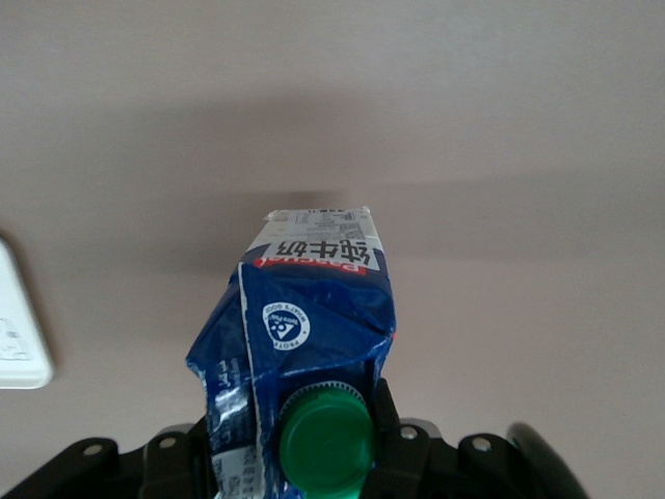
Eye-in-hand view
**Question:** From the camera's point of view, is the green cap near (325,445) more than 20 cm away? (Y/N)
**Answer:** N.

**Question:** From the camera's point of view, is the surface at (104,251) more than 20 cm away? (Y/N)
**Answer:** Y.

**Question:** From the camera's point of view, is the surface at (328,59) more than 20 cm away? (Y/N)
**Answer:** Y.

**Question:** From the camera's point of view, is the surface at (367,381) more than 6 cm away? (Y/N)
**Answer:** Y.

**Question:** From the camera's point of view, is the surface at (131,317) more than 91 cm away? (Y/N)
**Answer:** N.

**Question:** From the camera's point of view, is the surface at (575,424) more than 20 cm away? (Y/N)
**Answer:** Y.

